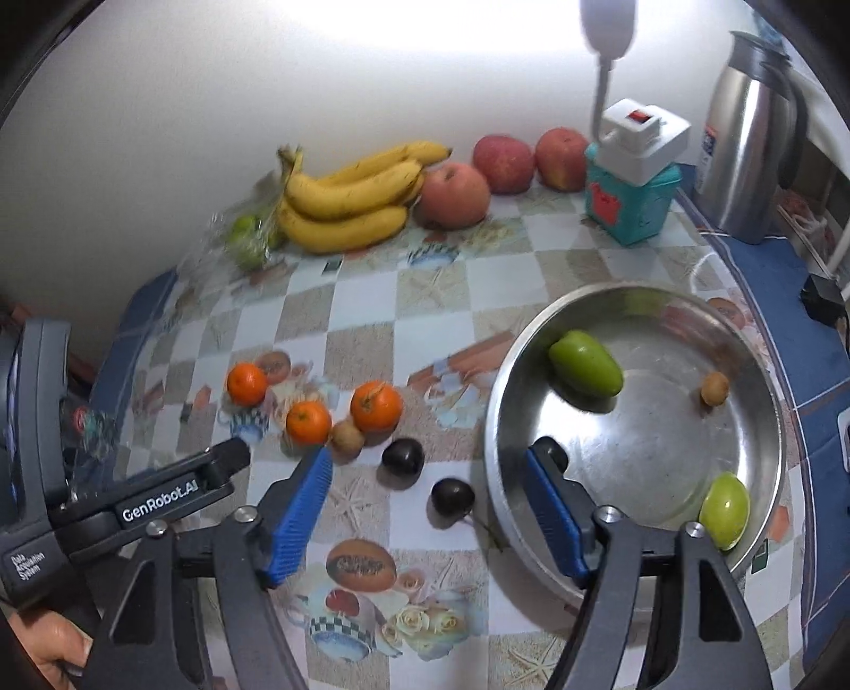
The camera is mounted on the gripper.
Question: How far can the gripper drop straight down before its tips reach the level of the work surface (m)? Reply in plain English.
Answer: The drop is 0.093 metres.

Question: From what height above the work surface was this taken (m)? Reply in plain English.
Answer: The camera is at 0.220 metres.

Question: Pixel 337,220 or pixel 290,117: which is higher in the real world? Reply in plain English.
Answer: Pixel 290,117 is higher.

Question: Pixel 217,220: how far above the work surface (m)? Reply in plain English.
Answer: It's 0.045 metres up.

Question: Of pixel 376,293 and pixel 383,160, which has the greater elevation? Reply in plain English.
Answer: Pixel 383,160 is higher.

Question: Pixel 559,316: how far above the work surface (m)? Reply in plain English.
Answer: Its height is 0.029 metres.

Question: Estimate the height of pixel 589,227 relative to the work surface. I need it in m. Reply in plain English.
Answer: Its height is 0.000 metres.

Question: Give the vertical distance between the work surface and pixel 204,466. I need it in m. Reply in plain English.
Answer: Its height is 0.134 metres.

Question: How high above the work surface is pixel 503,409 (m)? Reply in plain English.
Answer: Its height is 0.029 metres.

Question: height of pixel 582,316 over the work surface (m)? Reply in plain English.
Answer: It's 0.021 metres up.

